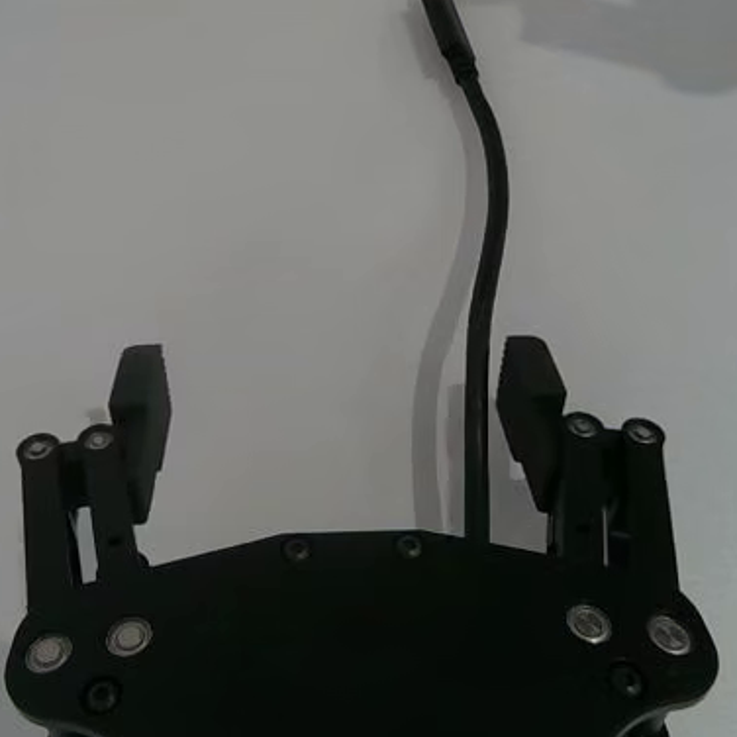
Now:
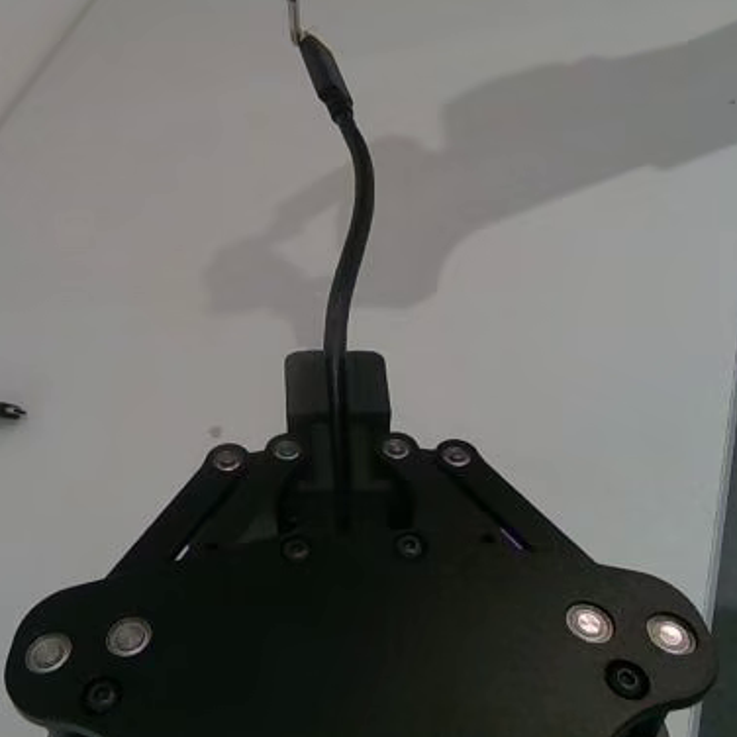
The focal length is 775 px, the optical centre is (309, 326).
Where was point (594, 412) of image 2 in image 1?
[713, 525]
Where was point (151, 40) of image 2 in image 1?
out of view
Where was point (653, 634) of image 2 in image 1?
on the gripper
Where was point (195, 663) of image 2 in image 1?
on the gripper
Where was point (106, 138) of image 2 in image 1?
out of view
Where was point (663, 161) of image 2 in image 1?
out of view
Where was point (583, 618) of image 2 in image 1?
on the gripper
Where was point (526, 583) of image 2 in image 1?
on the gripper
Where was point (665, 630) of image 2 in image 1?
on the gripper
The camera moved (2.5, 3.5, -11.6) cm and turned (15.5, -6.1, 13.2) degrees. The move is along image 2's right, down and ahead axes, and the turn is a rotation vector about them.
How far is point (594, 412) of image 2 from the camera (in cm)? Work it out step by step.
In image 1: (713, 525)
Lens distortion: small
Without the rotation = (713, 525) rotated by (-15.5, 6.1, -13.2) degrees = (942, 662)
Disparity in x = 942 - 594 = 348 px
Pixels from centre = 942 - 309 = 633 px
Depth = (focal length × move right - pixels from centre × move ahead) / disparity = (775 × 2.5 - 633 × (-11.6)) / 348 = (1937.5 - (-7342.8)) / 348 = 9280.3 / 348 = 26.7 cm
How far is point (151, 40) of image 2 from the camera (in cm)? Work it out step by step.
In image 1: out of view, so can't triangulate
Depth by eye ≈ 61.8 cm
